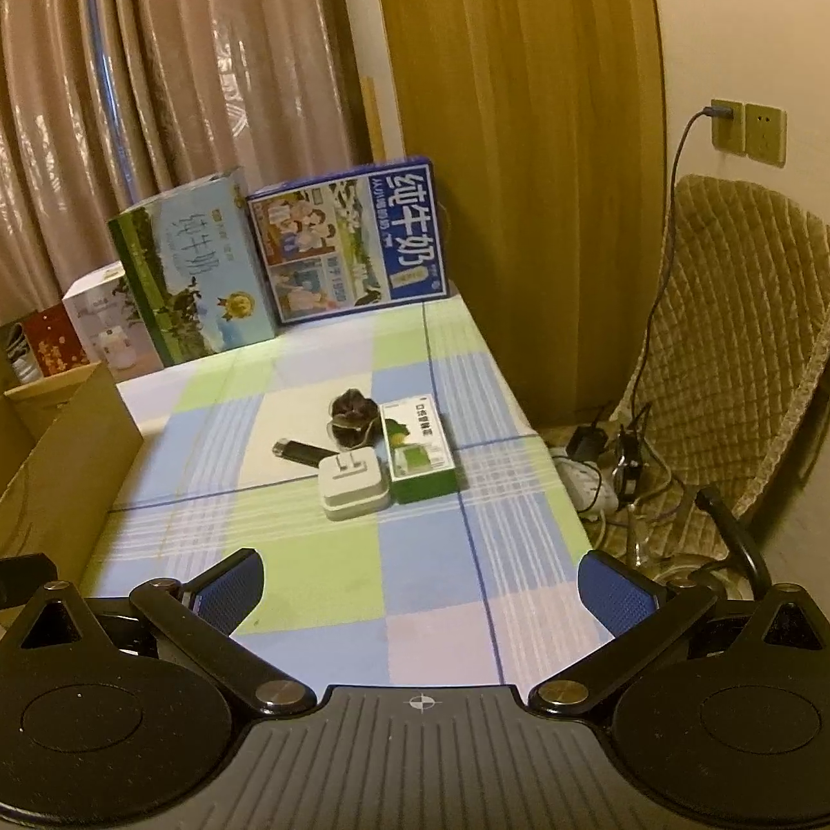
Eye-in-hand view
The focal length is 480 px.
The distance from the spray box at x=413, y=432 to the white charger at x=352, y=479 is 7.5cm.
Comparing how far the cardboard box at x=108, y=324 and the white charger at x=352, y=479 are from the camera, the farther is the cardboard box.
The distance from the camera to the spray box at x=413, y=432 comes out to 45.9cm.
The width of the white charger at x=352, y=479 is 6.2cm.
